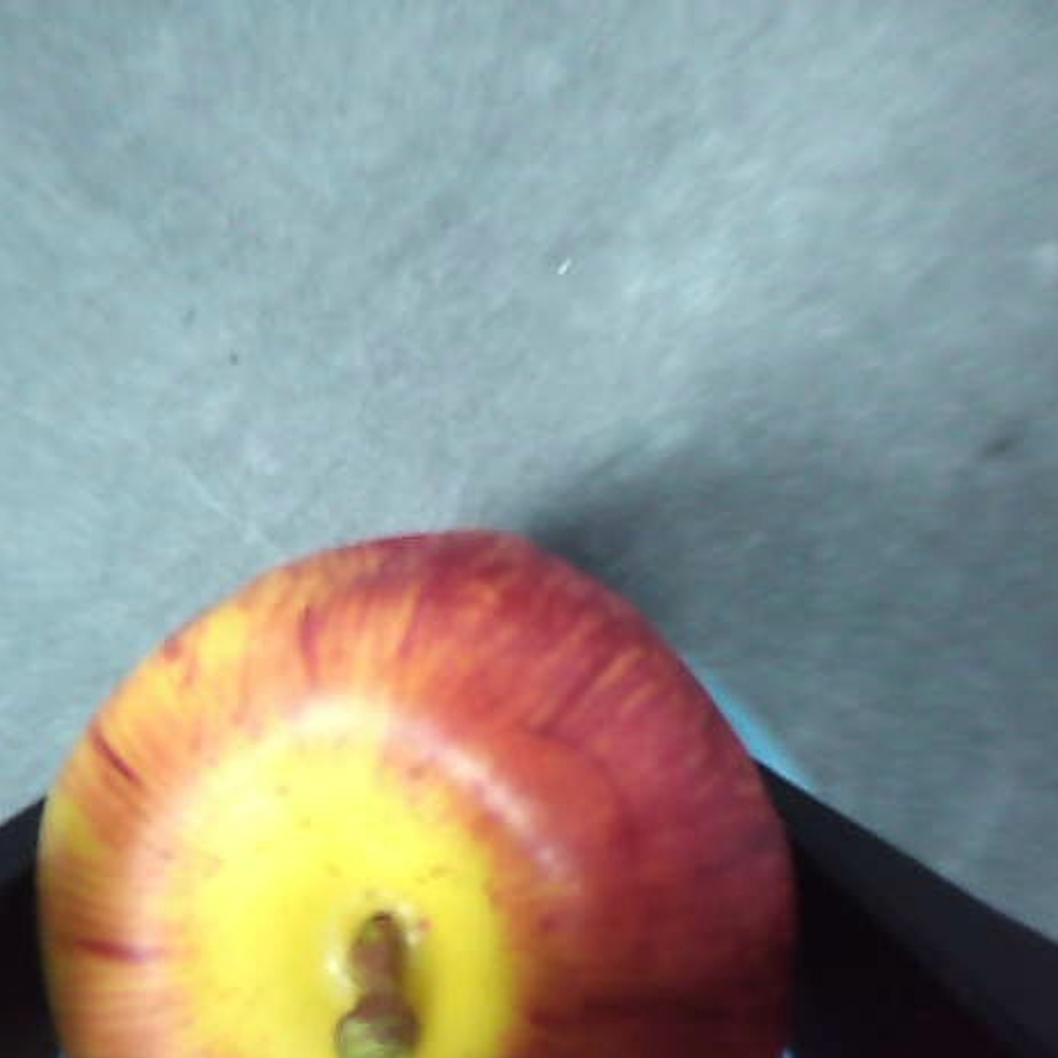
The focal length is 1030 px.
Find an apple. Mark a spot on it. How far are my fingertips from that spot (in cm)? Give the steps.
Where the fingertips would meet: at (428, 792), depth ~ 12.3 cm
Apple: at (414, 828), depth ~ 7.7 cm
Ahead = object depth - fingertip depth = 7.7 - 12.3 = -4.6 cm
Right of the fingertips ~ -0.1 cm
Down from the fingertips ~ -0.9 cm
Straight-line distance = sqrt(ahead**2 + right**2 + down**2) = sqrt((-4.6)**2 + (-0.1)**2 + (-0.9)**2) = 4.7 cm
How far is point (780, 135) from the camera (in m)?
0.217
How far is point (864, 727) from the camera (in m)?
0.202
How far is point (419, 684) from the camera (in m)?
0.078
